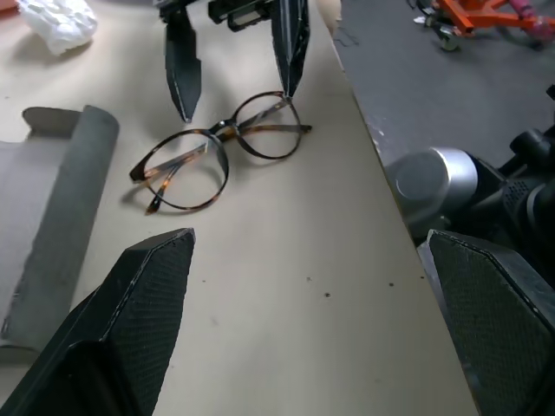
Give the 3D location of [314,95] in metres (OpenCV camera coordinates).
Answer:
(0.031, -0.091, 0.274)

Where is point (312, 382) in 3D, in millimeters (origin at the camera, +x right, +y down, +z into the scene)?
(17, 83, 161)

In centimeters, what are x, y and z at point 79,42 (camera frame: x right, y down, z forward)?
(-17.5, -14.9, 30.0)

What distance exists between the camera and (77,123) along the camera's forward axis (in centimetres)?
20.8

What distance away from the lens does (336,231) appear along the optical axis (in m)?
0.21

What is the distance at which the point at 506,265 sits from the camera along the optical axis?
0.232 ft

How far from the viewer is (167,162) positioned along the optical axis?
0.768ft

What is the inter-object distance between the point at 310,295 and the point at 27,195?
19.1 cm

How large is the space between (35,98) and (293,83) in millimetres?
215

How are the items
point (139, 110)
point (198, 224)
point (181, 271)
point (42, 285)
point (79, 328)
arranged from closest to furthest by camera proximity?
point (79, 328)
point (181, 271)
point (42, 285)
point (198, 224)
point (139, 110)

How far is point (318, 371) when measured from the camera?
0.537 ft

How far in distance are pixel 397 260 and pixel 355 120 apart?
4.60 inches

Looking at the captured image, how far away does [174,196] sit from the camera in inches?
8.62

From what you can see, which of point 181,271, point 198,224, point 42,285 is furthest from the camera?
point 198,224

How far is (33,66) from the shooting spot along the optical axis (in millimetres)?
294

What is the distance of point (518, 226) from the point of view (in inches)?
11.30

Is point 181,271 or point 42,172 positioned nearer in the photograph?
point 181,271

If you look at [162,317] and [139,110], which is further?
[139,110]

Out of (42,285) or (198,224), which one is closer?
(42,285)

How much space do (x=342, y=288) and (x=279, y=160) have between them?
0.10m

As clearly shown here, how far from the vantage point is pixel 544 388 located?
0.06 metres

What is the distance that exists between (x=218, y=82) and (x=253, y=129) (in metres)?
0.06

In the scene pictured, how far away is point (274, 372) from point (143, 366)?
10.9 centimetres
